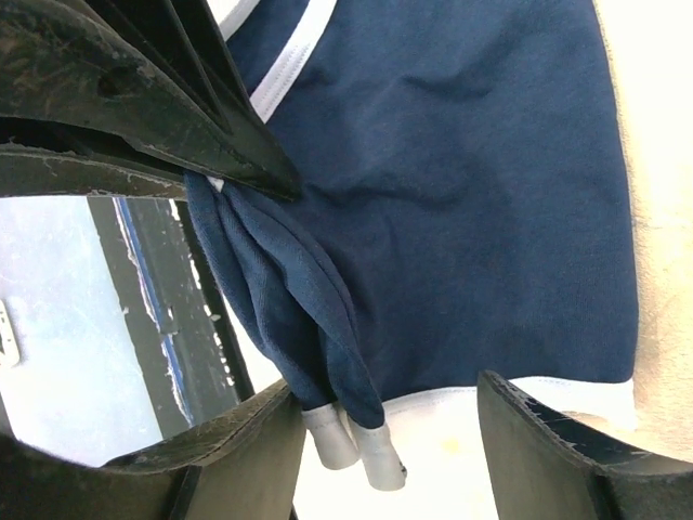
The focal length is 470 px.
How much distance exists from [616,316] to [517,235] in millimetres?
40

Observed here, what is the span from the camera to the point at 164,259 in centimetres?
32.9

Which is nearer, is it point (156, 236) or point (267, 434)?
point (267, 434)

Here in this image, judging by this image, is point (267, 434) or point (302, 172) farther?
point (302, 172)

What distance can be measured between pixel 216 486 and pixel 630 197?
0.437 ft

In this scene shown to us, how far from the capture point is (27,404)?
24.30 inches

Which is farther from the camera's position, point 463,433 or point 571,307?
point 463,433

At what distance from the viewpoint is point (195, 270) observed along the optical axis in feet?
1.01

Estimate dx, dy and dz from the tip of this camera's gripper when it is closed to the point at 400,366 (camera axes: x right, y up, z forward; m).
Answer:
(0.007, -0.003, 0.031)

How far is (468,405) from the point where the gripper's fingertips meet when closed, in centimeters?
6.0

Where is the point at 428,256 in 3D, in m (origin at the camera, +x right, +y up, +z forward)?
(0.029, 0.001, 0.165)

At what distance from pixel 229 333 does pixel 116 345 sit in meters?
0.15

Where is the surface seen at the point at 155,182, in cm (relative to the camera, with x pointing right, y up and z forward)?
(-4.7, 1.9, 12.2)

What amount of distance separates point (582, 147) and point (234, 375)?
242 millimetres

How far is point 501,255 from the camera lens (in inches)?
6.11

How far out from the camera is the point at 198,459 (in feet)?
0.25

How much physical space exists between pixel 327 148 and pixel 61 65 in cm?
10.3

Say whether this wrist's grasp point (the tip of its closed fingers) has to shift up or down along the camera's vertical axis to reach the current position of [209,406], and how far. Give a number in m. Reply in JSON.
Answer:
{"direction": "down", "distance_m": 0.060}

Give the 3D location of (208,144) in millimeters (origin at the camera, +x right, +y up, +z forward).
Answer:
(-32, 27, 114)

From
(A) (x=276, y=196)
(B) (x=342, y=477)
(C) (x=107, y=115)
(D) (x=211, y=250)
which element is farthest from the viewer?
(B) (x=342, y=477)

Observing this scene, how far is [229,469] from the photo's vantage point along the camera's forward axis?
7.7 cm

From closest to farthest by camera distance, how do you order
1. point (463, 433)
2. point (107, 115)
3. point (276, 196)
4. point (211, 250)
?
point (107, 115)
point (211, 250)
point (276, 196)
point (463, 433)

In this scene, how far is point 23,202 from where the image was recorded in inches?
19.24

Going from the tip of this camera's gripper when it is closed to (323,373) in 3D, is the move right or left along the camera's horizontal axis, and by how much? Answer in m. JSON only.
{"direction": "left", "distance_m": 0.020}

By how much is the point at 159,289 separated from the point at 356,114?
0.23m

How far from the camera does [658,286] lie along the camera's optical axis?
0.434 feet

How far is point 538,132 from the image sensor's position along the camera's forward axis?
142 mm
